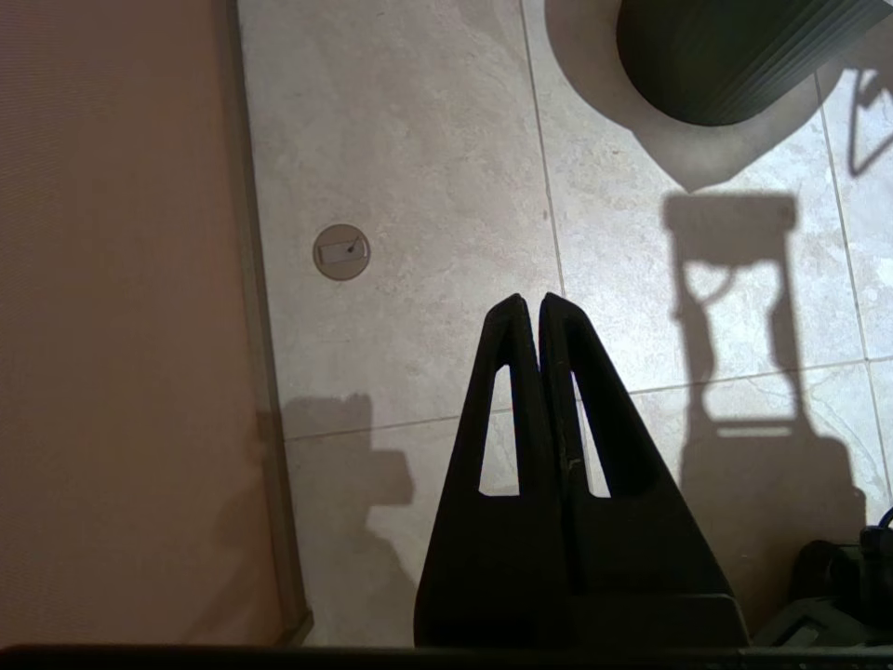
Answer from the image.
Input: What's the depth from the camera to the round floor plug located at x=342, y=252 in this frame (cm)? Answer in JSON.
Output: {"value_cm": 63.0}
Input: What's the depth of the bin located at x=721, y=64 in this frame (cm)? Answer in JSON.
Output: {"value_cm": 52.1}
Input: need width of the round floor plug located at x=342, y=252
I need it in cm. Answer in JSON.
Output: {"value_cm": 5.8}
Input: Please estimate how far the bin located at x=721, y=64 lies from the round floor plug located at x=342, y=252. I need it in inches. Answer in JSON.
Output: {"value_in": 15.5}
